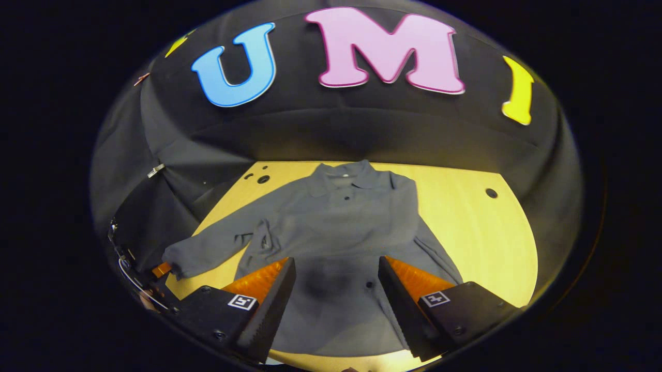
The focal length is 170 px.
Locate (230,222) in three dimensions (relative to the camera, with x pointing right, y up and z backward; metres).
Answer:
(-0.322, -0.117, -0.448)

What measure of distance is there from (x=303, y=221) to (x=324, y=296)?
21.6 cm

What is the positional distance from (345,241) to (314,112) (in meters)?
0.397

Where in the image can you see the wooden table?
(476,232)

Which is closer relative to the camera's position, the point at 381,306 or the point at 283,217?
the point at 381,306

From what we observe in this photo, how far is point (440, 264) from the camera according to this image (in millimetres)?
262

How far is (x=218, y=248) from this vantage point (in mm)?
370

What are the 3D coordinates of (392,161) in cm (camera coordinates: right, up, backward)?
(21.9, 11.5, -56.5)

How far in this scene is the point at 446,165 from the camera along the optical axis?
503 millimetres

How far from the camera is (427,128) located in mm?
392

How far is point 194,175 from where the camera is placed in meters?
0.731

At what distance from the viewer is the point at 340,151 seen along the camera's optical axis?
57.3cm

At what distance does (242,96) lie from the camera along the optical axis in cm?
37.7

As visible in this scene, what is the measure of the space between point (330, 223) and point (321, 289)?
0.183 m

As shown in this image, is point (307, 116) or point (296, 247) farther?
point (307, 116)

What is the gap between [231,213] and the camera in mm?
505

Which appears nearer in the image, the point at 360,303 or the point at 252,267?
the point at 360,303

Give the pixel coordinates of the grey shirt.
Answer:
[342, 227]

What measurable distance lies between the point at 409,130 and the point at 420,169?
0.183m
